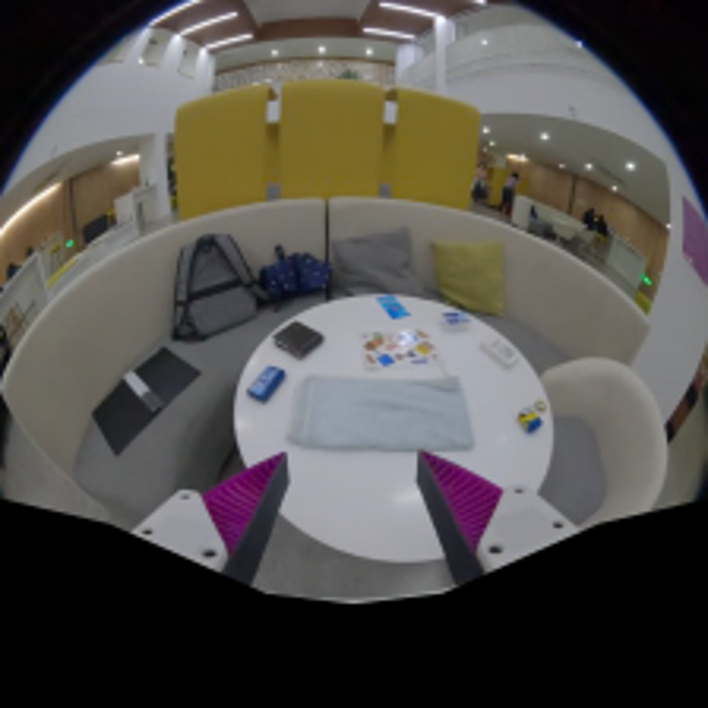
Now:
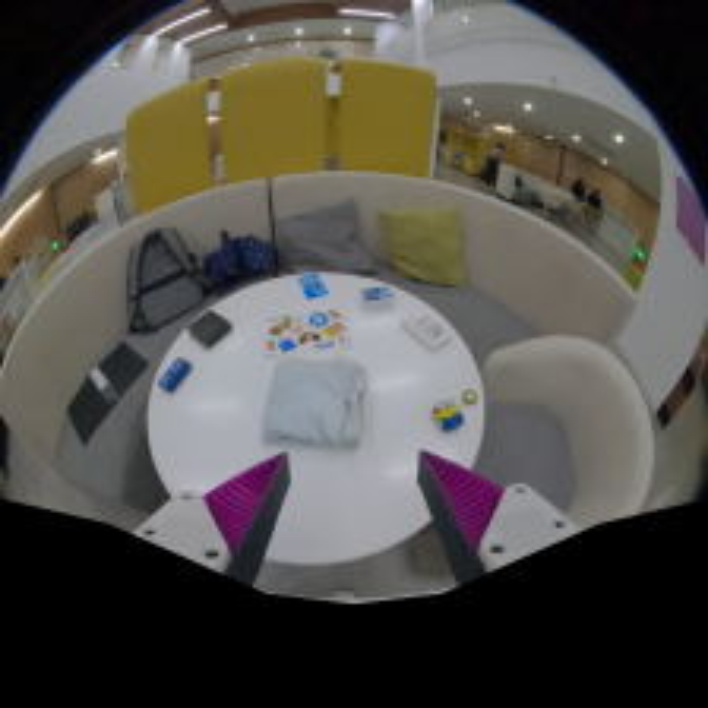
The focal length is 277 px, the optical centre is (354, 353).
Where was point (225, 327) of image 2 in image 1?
[317, 338]
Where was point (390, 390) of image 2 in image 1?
[482, 401]
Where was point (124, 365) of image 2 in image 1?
[169, 372]
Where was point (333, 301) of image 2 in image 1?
[417, 322]
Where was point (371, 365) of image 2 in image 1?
[463, 379]
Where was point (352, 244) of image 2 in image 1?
[406, 271]
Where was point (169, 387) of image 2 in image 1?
[262, 396]
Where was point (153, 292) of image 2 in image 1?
[203, 299]
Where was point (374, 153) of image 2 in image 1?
[423, 184]
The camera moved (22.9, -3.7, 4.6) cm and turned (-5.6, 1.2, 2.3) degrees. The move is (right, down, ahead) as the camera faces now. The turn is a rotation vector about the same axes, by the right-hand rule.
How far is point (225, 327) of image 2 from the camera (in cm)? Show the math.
Match in image 1: (317, 338)
Lens distortion: too large to triangulate
Depth: about 68.3 cm
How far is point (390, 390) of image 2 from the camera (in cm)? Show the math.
Match in image 1: (482, 401)
Lens distortion: too large to triangulate
Depth: about 59.2 cm
